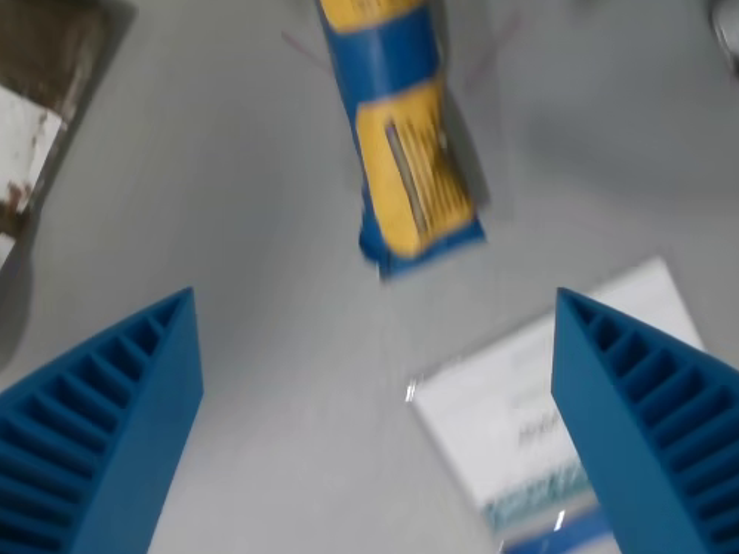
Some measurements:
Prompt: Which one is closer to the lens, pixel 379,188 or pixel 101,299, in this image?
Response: pixel 379,188

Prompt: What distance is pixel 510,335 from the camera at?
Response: approx. 32.8 cm

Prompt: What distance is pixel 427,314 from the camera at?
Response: approx. 32.4 cm

